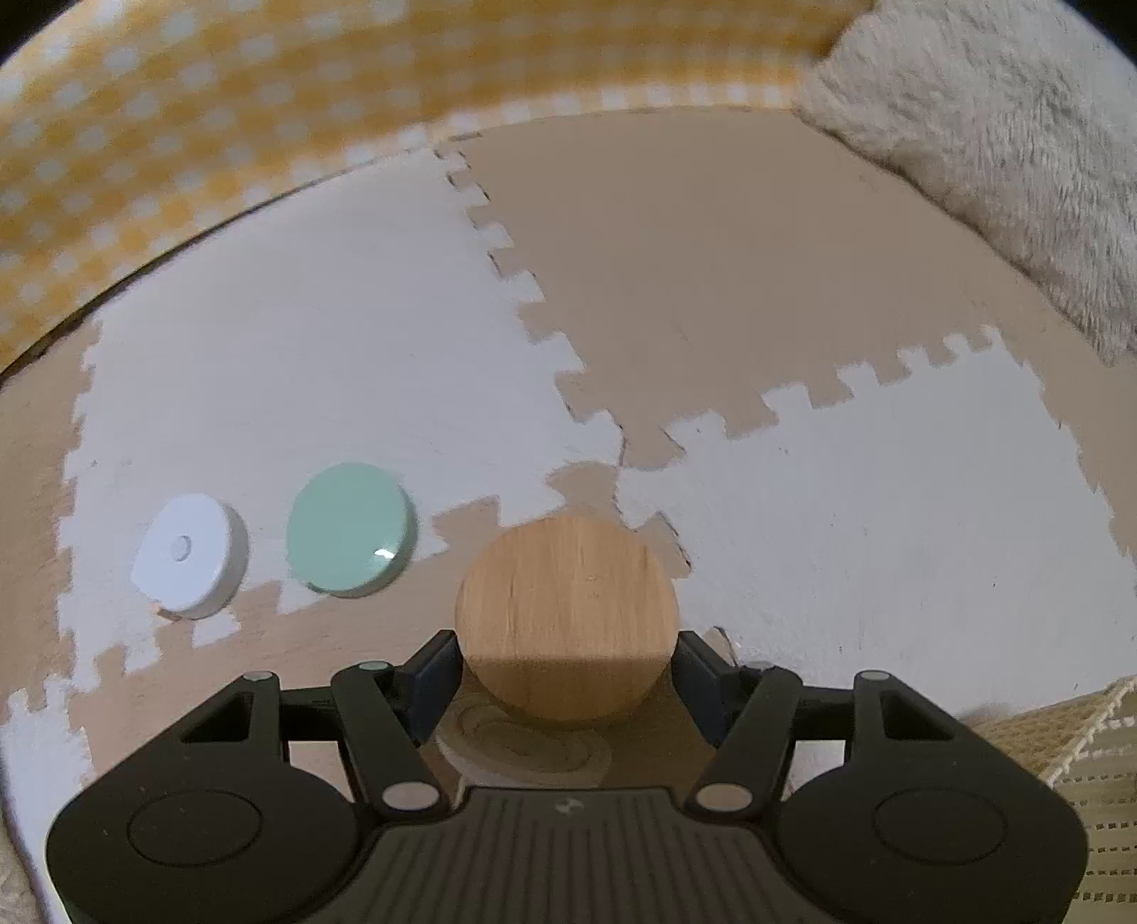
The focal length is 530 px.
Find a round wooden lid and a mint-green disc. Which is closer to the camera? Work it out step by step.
Round wooden lid: pixel (566, 620), depth ≈ 13.6 cm
Mint-green disc: pixel (349, 521), depth ≈ 18.3 cm
Depths: 13.6 < 18.3
Closer: round wooden lid
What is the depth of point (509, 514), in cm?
19.8
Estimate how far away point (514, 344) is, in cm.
22.9
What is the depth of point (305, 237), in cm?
26.7
